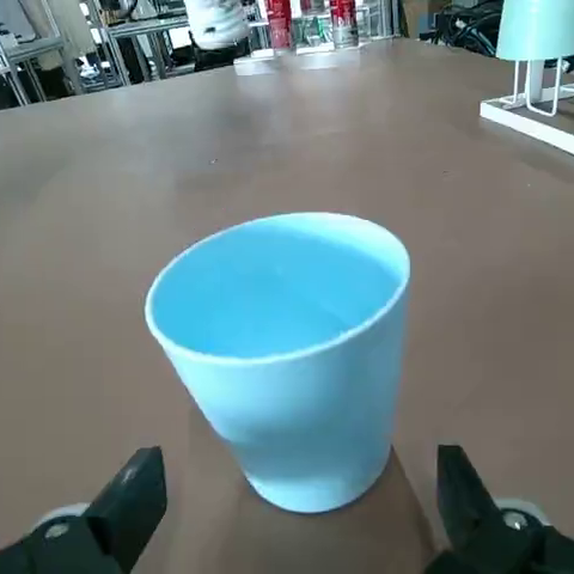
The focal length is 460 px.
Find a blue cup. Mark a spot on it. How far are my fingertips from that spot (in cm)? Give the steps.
Where the fingertips would meet: at (305, 451), depth ≈ 15.6 cm
Blue cup: at (276, 317), depth ≈ 17.7 cm
Forward = object depth − fingertip depth = 17.7 − 15.6 = 2.1 cm
Right of the fingertips ≈ -1.2 cm
Down from the fingertips ≈ -4.4 cm
Straight-line distance = √(forward² + right² + down²) = √(2.1² + (-1.2)² + (-4.4)²) = 5.0 cm
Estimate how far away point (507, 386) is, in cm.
19.5
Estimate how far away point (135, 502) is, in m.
0.119
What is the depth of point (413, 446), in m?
0.178
